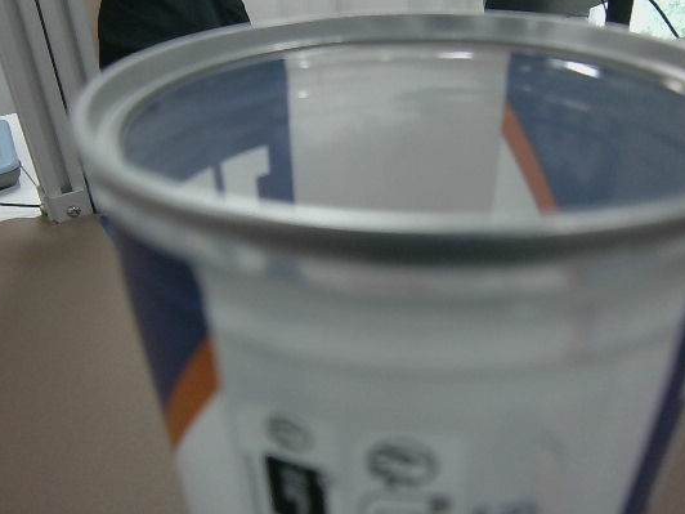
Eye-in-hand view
**How far from the camera would you say the spot at 74,184 is?
Options: 39.3 in | 18.9 in**
18.9 in

**Checking: how far is the spot at 616,353 from my camera right now?
Options: 5.0 in | 2.9 in**
5.0 in

**Depth check: which is nearer the camera, the spot at 559,39 or the spot at 550,275?
Options: the spot at 559,39 | the spot at 550,275**
the spot at 550,275

**what is distance of the spot at 540,374 to the camera
Options: 1.0 in | 4.6 in | 2.1 in | 9.8 in**
4.6 in

